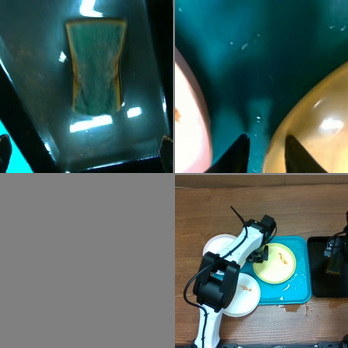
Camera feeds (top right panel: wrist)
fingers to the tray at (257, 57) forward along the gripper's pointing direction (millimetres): 7
